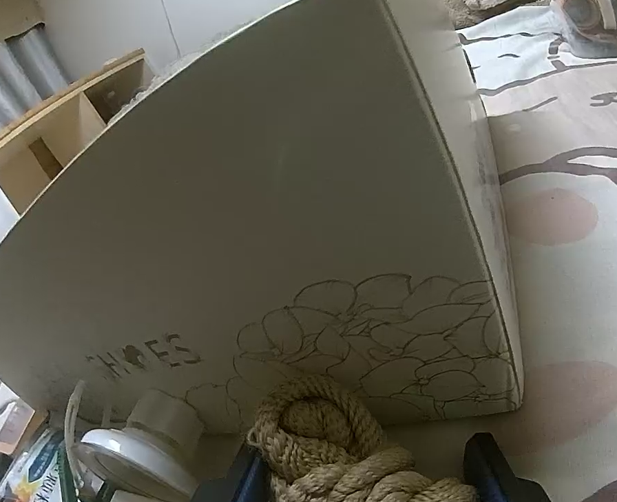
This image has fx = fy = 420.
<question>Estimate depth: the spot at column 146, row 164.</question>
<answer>Depth: 3.4 in.</answer>
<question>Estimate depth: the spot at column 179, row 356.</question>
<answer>Depth: 5.1 in.</answer>
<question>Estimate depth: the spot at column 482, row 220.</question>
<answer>Depth: 3.5 in.</answer>
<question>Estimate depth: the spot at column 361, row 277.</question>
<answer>Depth: 3.6 in.</answer>
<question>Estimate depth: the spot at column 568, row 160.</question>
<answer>Depth: 7.8 in.</answer>
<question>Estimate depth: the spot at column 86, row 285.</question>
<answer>Depth: 4.7 in.</answer>
